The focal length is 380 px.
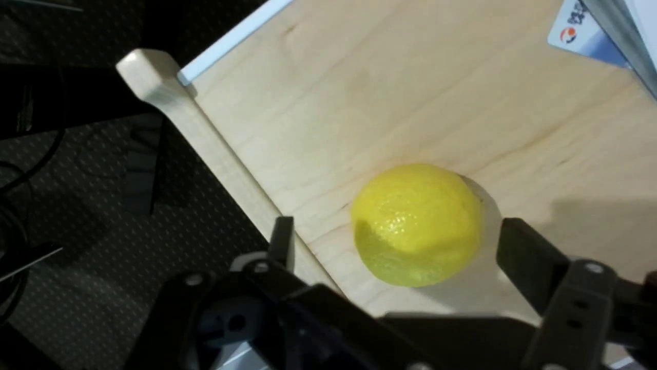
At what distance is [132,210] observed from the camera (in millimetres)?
959

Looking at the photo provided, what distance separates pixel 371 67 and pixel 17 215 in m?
0.43

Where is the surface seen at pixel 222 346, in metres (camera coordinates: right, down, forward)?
(-0.033, 0.049, 0.115)

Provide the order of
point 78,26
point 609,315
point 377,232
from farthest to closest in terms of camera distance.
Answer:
point 78,26, point 377,232, point 609,315

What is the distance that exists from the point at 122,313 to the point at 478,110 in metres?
1.15

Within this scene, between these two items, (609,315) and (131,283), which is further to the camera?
(131,283)

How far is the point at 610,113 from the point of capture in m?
0.23

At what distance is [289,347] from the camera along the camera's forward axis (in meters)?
0.10

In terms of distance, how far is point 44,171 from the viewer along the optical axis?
934mm

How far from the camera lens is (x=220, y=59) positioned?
0.723 feet

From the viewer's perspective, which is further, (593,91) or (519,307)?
(519,307)

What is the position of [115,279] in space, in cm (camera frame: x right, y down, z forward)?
(-58.8, 25.3, 103.0)

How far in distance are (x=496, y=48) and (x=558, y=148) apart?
0.07 m

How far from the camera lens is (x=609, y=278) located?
0.11 m

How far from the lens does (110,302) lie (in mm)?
1055

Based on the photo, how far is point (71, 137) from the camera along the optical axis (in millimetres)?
910

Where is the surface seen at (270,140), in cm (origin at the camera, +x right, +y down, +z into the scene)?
(-3.8, -2.9, 23.4)

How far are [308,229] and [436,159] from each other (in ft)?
0.31

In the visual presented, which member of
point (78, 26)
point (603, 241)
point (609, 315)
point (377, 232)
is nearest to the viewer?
point (609, 315)

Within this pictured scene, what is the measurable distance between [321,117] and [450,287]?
0.15 m

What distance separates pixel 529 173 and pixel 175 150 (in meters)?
0.86

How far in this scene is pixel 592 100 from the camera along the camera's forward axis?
0.23 metres

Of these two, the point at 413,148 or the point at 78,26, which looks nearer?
the point at 413,148
